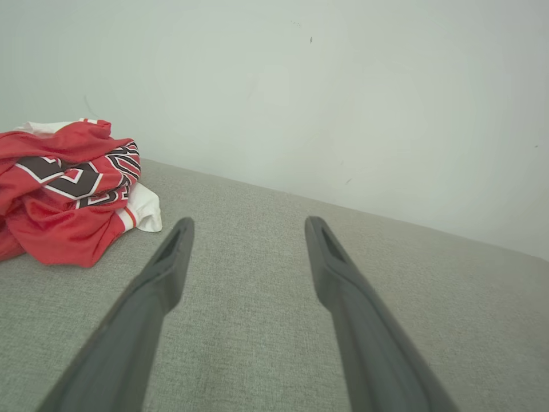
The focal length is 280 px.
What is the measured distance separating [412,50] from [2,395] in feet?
2.377

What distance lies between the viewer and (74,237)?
21.3 cm

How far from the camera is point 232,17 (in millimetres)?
501

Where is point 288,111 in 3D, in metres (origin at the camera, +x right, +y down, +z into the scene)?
(0.027, -0.194, 0.582)

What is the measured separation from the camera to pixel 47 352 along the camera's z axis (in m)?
0.162

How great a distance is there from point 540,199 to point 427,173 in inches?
12.89

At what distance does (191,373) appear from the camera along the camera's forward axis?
0.182 meters

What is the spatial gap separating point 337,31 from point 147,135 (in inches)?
16.73

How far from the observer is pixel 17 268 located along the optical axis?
202 mm

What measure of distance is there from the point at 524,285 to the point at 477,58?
16.99 inches

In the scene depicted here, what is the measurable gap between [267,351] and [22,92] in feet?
2.232

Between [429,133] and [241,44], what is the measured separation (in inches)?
17.14

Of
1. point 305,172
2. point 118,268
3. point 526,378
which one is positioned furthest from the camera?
point 305,172

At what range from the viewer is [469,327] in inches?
12.16

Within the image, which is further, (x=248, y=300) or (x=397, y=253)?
(x=397, y=253)

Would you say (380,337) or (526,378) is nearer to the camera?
(380,337)

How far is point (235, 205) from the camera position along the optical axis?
384 mm

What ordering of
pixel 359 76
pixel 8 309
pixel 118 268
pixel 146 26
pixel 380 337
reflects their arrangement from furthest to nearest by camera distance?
pixel 359 76, pixel 146 26, pixel 118 268, pixel 8 309, pixel 380 337

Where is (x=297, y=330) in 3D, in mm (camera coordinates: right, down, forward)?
(20, 108, 237)

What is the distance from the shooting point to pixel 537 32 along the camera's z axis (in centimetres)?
56.2

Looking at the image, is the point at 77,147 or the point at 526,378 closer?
the point at 77,147

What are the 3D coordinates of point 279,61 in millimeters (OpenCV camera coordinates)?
(9, -276, 541)

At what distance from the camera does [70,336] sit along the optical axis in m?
0.175
